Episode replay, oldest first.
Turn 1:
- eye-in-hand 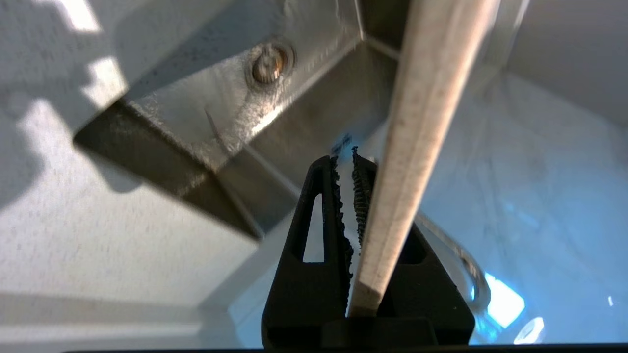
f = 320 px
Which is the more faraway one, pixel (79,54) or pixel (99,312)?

Pixel (99,312)

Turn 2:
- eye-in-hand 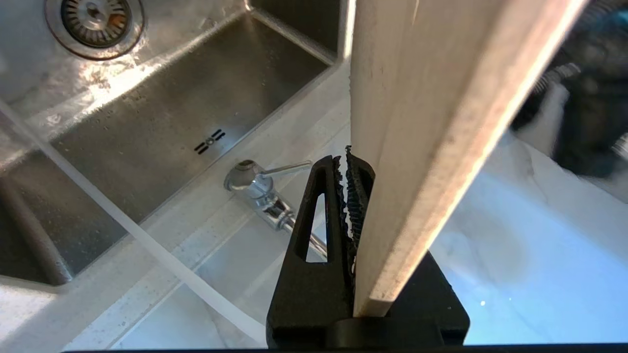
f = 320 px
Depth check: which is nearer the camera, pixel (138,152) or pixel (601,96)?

Pixel (601,96)

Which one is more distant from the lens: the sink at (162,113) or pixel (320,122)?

Pixel (320,122)

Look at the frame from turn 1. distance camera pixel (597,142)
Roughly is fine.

Roughly 25 in

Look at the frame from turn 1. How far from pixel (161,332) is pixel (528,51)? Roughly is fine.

Roughly 34 in

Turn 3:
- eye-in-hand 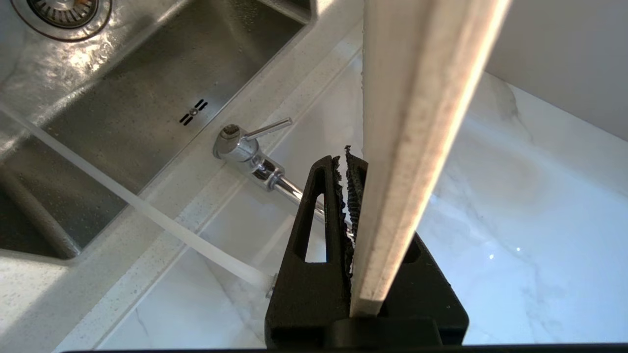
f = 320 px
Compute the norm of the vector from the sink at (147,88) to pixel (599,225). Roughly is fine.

Roughly 29 in

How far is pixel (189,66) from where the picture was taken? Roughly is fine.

Roughly 20 in

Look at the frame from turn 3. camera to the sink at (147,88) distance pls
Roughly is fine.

Roughly 19 in

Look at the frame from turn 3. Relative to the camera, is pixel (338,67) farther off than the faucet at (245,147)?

Yep

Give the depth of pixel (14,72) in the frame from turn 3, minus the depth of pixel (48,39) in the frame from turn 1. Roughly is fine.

8 in

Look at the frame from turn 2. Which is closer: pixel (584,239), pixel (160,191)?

Pixel (160,191)

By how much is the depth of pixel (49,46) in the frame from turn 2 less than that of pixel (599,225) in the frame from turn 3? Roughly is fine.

4 in

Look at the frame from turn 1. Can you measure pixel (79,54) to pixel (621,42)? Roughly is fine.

Roughly 31 in

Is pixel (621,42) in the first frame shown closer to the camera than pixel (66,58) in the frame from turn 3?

Nope

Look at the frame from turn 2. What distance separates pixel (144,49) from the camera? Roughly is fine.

Roughly 19 in

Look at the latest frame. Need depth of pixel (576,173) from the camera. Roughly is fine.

Roughly 21 in

